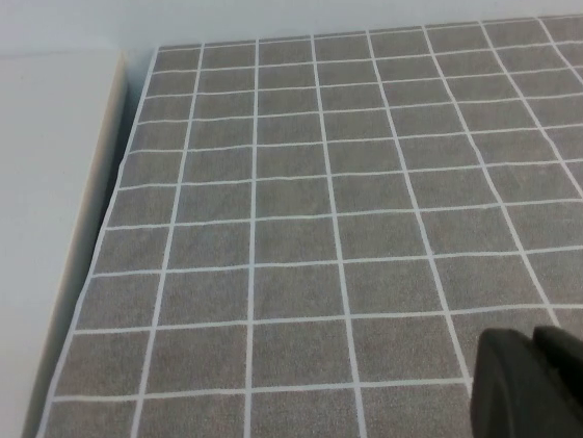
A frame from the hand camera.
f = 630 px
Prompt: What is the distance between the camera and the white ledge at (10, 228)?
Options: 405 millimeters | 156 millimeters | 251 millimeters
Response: 405 millimeters

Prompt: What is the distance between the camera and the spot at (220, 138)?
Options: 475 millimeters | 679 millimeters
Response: 475 millimeters

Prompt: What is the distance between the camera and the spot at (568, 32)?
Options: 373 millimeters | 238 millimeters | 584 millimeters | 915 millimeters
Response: 584 millimeters

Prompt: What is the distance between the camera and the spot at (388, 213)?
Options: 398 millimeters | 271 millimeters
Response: 398 millimeters

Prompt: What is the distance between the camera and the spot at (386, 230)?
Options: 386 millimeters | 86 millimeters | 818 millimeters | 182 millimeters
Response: 386 millimeters

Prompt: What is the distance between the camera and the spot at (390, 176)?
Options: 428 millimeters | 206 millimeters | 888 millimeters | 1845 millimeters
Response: 428 millimeters

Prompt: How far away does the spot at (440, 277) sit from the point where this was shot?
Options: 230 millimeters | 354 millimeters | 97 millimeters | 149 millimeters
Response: 354 millimeters

